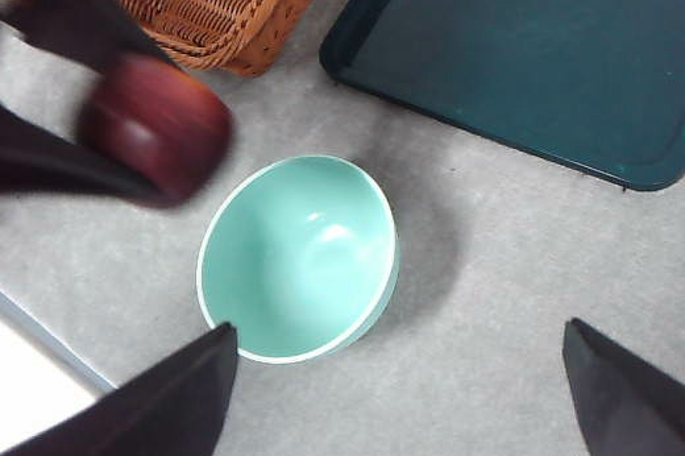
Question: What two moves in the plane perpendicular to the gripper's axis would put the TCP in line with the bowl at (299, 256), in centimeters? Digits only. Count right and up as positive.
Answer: [-6.4, -9.9]

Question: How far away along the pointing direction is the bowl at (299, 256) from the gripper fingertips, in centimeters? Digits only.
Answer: 23.4

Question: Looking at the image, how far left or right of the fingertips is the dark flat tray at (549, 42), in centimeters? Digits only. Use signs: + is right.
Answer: 9.8

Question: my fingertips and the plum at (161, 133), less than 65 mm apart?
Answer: no

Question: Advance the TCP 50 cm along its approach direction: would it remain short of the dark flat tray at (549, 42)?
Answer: no

